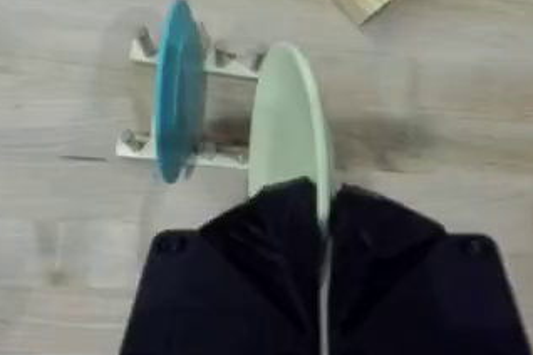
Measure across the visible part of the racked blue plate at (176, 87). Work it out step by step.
Real span ≈ 10.8 cm
Edges: (172, 182), (186, 1)
Span in pixels = √((186 − 172)² + (182 − 1)²) = 182 px
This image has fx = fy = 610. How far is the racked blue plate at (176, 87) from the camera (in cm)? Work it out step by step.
Distance from the camera = focal length × real span ÷ span in pixels = 610 × 10.8 ÷ 182 = 36.2 cm
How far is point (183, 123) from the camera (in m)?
0.364
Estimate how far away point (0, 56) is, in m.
0.430
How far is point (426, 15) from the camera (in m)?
0.490
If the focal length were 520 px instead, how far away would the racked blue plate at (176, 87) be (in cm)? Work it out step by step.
Distance from the camera = focal length × real span ÷ span in pixels = 520 × 10.8 ÷ 182 = 30.9 cm
